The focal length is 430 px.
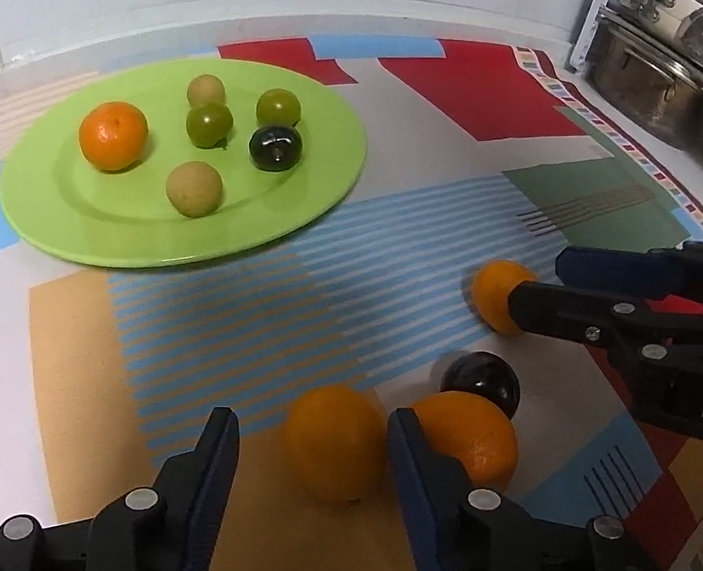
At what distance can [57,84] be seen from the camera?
10.25 inches

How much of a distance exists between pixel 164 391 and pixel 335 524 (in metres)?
0.078

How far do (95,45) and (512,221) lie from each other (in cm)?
34.1

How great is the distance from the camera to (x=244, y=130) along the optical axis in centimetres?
25.2

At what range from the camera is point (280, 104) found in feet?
0.797

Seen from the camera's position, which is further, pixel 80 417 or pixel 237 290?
pixel 237 290

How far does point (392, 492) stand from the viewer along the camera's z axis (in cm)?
13.6

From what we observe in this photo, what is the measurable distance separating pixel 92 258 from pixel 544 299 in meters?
0.176

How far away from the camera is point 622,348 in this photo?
0.350 ft

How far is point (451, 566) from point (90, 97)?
327mm

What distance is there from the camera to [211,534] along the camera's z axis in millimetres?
76

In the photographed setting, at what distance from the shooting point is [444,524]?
7.1 cm

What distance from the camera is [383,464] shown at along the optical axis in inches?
4.84

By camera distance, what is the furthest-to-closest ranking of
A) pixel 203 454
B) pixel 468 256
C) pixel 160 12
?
pixel 160 12 → pixel 468 256 → pixel 203 454

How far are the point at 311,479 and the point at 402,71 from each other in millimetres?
371

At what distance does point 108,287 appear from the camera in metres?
0.169

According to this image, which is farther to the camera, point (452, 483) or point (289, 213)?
point (289, 213)

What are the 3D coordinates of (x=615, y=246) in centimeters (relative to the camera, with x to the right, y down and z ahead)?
(18.4, -2.9, 25.9)

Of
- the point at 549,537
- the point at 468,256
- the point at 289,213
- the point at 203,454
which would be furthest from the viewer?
the point at 468,256

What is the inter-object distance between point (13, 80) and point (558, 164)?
45.2cm

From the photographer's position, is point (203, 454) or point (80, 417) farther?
point (80, 417)

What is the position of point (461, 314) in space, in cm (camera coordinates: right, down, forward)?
(5.1, 1.3, 19.3)

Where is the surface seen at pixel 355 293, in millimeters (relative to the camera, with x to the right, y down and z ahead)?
(2, 4, 190)
